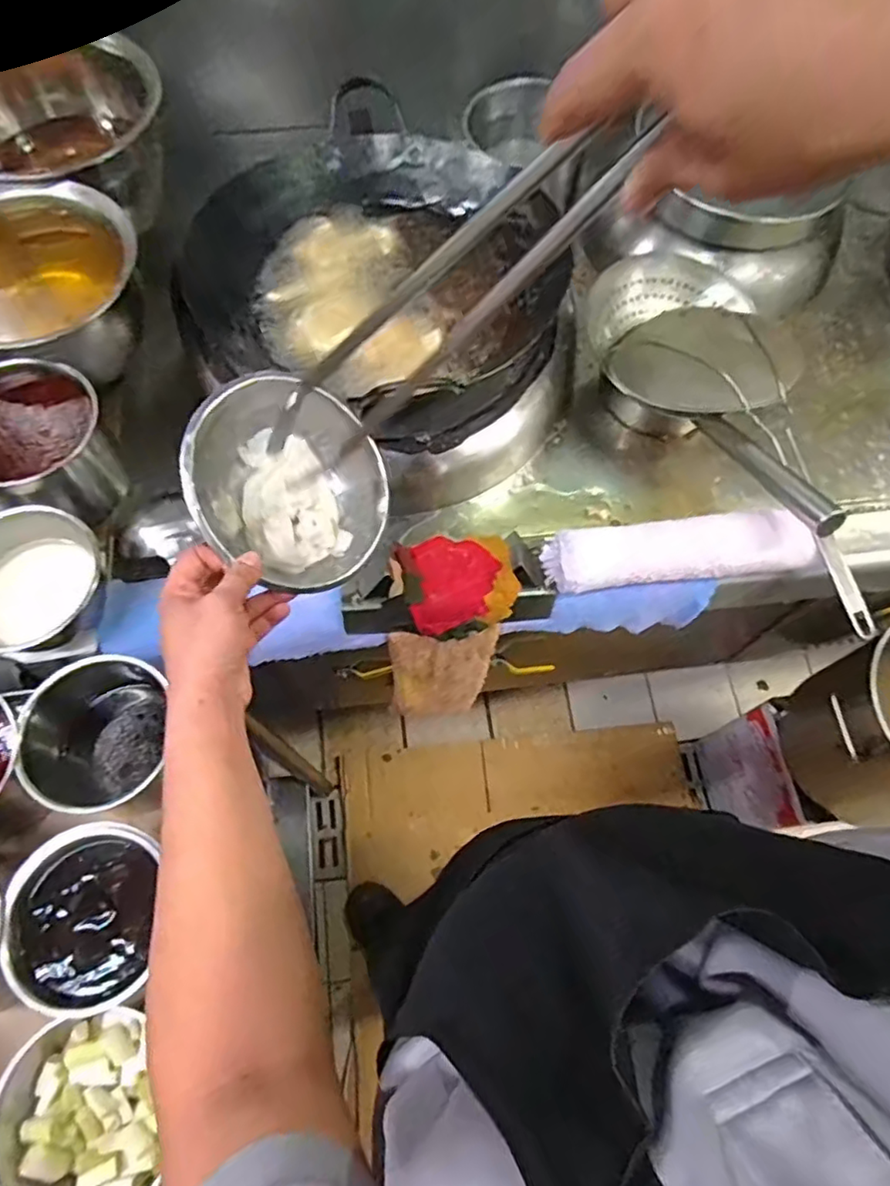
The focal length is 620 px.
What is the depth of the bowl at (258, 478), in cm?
51.1
